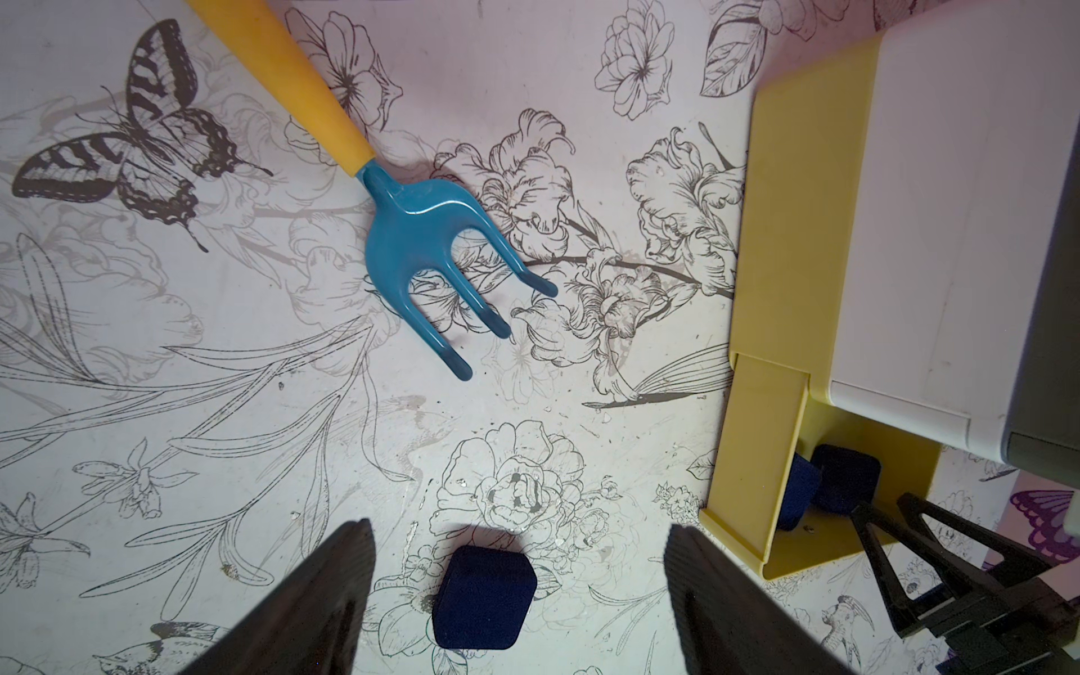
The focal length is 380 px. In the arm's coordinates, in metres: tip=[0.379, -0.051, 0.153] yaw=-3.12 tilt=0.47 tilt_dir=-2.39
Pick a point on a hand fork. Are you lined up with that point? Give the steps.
Hand fork: pixel (425, 212)
Going straight down, the gripper lands at: (438, 382)
Error right in the image: about -0.005 m
Error up in the image: about 0.091 m
Image right, in the arm's axes = (cos(yaw), sin(yaw)) = (cos(-3.12), sin(-3.12)) = (-1.000, -0.022)
Image up, in the arm's axes = (-sin(yaw), cos(yaw)) = (0.022, -1.000)
Move = error right * image right + error up * image up = -0.005 * (-1.000, -0.022) + 0.091 * (0.022, -1.000) = (0.007, -0.091) m
Target = tip + move = (0.379, -0.051) + (0.007, -0.091) = (0.386, -0.142) m
Length of the move = sqrt(0.007^2 + (-0.091)^2) = 0.091 m
Lined up (within 0.02 m)? 0.091 >= 0.02, so no
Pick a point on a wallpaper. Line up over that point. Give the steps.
Wallpaper: pixel (230, 409)
Going straight down, the gripper lands at: (438, 382)
Error right in the image: about -0.106 m
Error up in the image: about -0.002 m
Image right, in the arm's axes = (cos(yaw), sin(yaw)) = (cos(-3.12), sin(-3.12)) = (-1.000, -0.022)
Image up, in the arm's axes = (-sin(yaw), cos(yaw)) = (0.022, -1.000)
Move = error right * image right + error up * image up = -0.106 * (-1.000, -0.022) + (-0.002) * (0.022, -1.000) = (0.106, 0.004) m
Target = tip + move = (0.379, -0.051) + (0.106, 0.004) = (0.485, -0.047) m
Length of the move = sqrt(0.106^2 + 0.004^2) = 0.106 m
Lined up already (within 0.02 m)? 0.106 >= 0.02, so no
